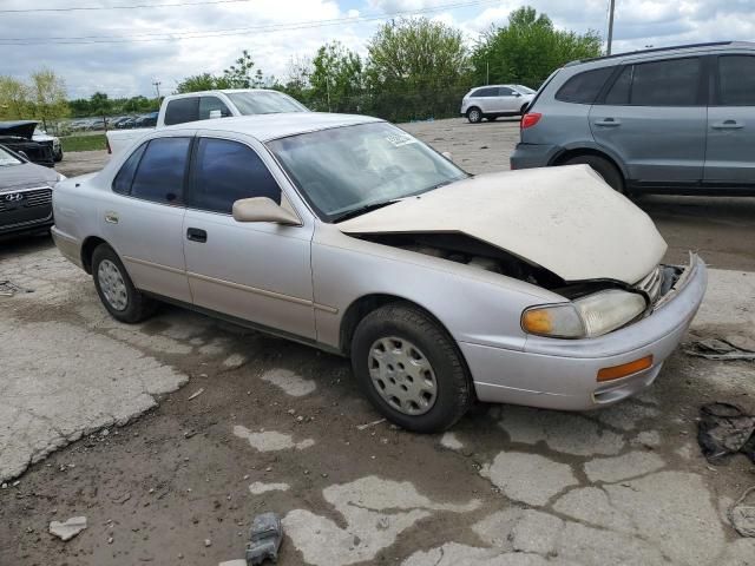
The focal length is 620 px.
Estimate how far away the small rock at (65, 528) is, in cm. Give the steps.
Edge pixels: (48, 531), (87, 524)
Physical span: about 17.5 cm
Span in pixels = sqrt((87 - 48)^2 + (531 - 524)^2) = 40 px
Depth = focal length * physical span / span in pixels = 620 * 17.5 / 40 = 271.2 cm
